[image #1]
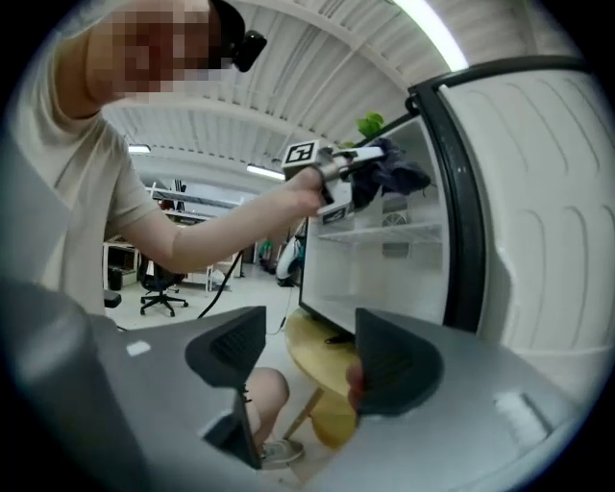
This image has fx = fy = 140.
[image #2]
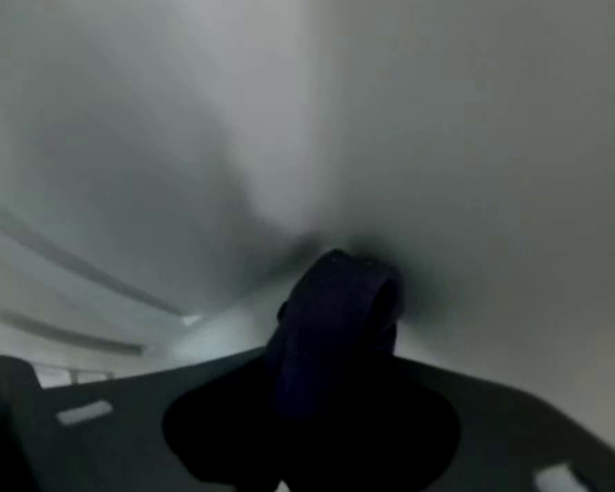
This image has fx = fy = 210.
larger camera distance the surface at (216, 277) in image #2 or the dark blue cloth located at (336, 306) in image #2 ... The surface at (216, 277) in image #2.
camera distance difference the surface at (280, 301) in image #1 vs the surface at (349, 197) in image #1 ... 93.2 inches.
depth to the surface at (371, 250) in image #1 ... 19.1 inches.
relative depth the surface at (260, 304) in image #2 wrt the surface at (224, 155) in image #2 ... 2.5 inches.
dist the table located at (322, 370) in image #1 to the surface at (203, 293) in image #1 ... 115.5 inches.
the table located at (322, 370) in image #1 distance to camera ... 8.0 inches.
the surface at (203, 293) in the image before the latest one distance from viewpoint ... 87.9 inches.
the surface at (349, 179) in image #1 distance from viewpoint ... 9.9 inches.
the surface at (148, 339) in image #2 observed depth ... 4.3 inches.
